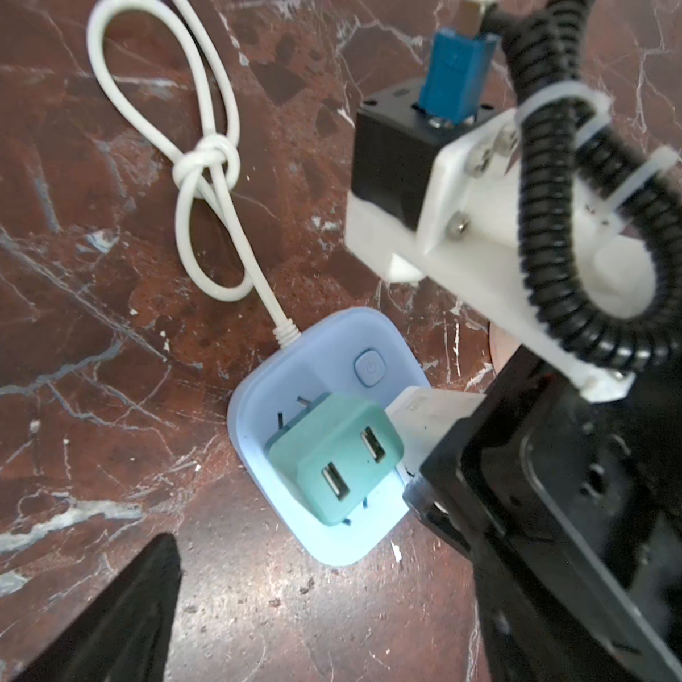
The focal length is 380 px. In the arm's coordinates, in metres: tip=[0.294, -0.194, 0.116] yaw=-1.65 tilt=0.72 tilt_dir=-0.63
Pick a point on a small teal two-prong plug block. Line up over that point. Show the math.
Small teal two-prong plug block: pixel (338, 448)
Spot straight below the gripper: (236, 477)
Error right in the image ≈ 0.018 m
Error up in the image ≈ 0.021 m
Image right, in the arm's axes = (cos(yaw), sin(yaw)) = (cos(-1.65), sin(-1.65)) = (-0.079, -0.997)
Image up, in the arm's axes = (-sin(yaw), cos(yaw)) = (0.997, -0.079)
Move = error right × image right + error up × image up = 0.018 × (-0.079, -0.997) + 0.021 × (0.997, -0.079) = (0.020, -0.020) m
Goal = tip + move = (0.294, -0.194) + (0.020, -0.020) = (0.314, -0.214) m
Distance to move = √(0.020² + (-0.020)²) = 0.028 m
Lined up to begin with (within 0.02 m)? 0.028 ≥ 0.02, so no
